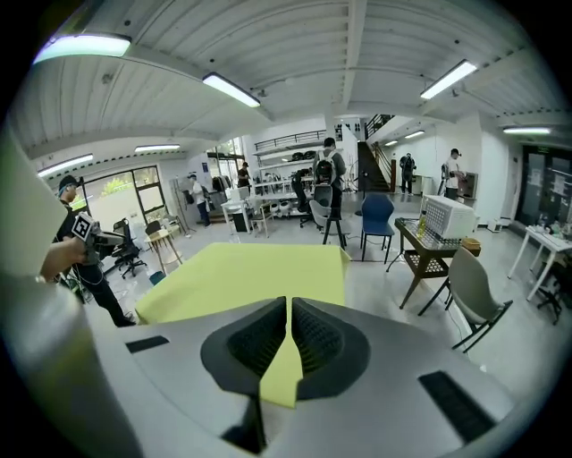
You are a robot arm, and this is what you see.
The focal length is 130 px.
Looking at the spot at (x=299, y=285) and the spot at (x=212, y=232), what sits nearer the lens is the spot at (x=299, y=285).
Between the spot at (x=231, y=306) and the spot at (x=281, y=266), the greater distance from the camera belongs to the spot at (x=281, y=266).
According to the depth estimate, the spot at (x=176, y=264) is 233.8 cm from the camera.
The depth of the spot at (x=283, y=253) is 68.4 cm.
